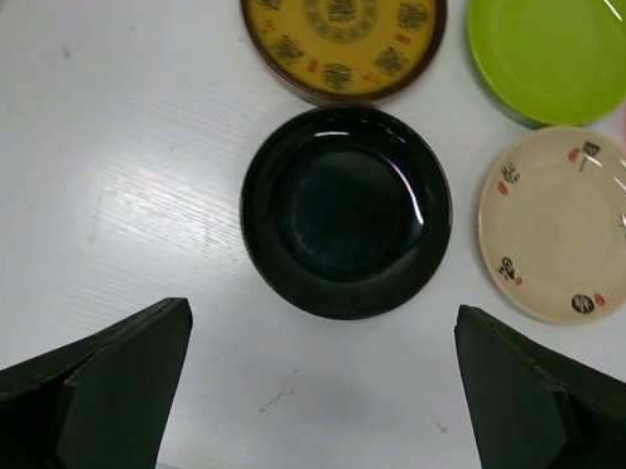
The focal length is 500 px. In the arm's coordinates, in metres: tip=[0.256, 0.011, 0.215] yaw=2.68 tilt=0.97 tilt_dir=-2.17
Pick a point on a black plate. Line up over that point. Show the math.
Black plate: pixel (346, 206)
Going straight down, the gripper lands at: (276, 301)
Gap right in the picture ≈ 0.049 m
Gap up in the picture ≈ 0.068 m
Picture right, in the arm's axes = (cos(yaw), sin(yaw)) = (cos(2.68), sin(2.68)) = (-0.895, 0.445)
Picture up, in the arm's axes = (-sin(yaw), cos(yaw)) = (-0.445, -0.895)
Move = gap right × picture right + gap up × picture up = 0.049 × (-0.895, 0.445) + 0.068 × (-0.445, -0.895) = (-0.074, -0.039) m
Goal = tip + move = (0.256, 0.011) + (-0.074, -0.039) = (0.182, -0.028) m
Length of the move = √((-0.074)² + (-0.039)²) = 0.084 m
Lined up before moving (within 0.02 m)? 0.084 ≥ 0.02, so no
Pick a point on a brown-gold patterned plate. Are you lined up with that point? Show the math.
Brown-gold patterned plate: pixel (348, 23)
Going straight down, the gripper lands at: (276, 301)
Gap right in the picture ≈ 0.049 m
Gap up in the picture ≈ 0.203 m
Picture right, in the arm's axes = (cos(yaw), sin(yaw)) = (cos(2.68), sin(2.68)) = (-0.895, 0.445)
Picture up, in the arm's axes = (-sin(yaw), cos(yaw)) = (-0.445, -0.895)
Move = gap right × picture right + gap up × picture up = 0.049 × (-0.895, 0.445) + 0.203 × (-0.445, -0.895) = (-0.134, -0.160) m
Goal = tip + move = (0.256, 0.011) + (-0.134, -0.160) = (0.122, -0.149) m
Length of the move = √((-0.134)² + (-0.160)²) = 0.209 m
Lined up (within 0.02 m)? 0.209 ≥ 0.02, so no
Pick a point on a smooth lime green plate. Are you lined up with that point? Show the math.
Smooth lime green plate: pixel (557, 23)
Going straight down, the gripper lands at: (276, 301)
Gap right in the picture ≈ 0.217 m
Gap up in the picture ≈ 0.221 m
Picture right, in the arm's axes = (cos(yaw), sin(yaw)) = (cos(2.68), sin(2.68)) = (-0.895, 0.445)
Picture up, in the arm's axes = (-sin(yaw), cos(yaw)) = (-0.445, -0.895)
Move = gap right × picture right + gap up × picture up = 0.217 × (-0.895, 0.445) + 0.221 × (-0.445, -0.895) = (-0.293, -0.101) m
Goal = tip + move = (0.256, 0.011) + (-0.293, -0.101) = (-0.037, -0.090) m
Length of the move = √((-0.293)² + (-0.101)²) = 0.310 m
Lined up (within 0.02 m)? 0.310 ≥ 0.02, so no
